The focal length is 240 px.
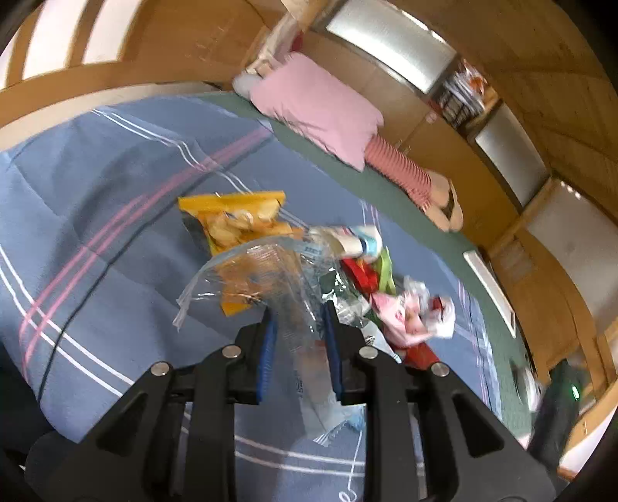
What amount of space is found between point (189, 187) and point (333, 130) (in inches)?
24.38

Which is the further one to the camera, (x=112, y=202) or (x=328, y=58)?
(x=328, y=58)

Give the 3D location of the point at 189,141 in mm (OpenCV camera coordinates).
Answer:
(-184, -180, 339)

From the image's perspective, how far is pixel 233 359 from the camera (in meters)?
0.071

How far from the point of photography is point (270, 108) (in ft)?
2.304

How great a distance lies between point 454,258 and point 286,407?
0.895m

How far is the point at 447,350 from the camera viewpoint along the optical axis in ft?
1.150

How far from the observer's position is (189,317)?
179mm

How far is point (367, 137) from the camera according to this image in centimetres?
85.7

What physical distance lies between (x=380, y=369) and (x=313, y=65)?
1.077 m

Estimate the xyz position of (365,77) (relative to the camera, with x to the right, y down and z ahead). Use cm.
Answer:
(37.1, -95.0, 102.8)

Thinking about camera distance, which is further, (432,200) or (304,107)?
(432,200)

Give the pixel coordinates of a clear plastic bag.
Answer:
(270, 278)

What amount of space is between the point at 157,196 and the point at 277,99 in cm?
63.6

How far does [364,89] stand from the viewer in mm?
1069

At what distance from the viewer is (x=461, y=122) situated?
113.5cm

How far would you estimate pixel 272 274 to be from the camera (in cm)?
12.5

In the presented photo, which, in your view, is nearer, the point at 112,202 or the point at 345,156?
the point at 112,202
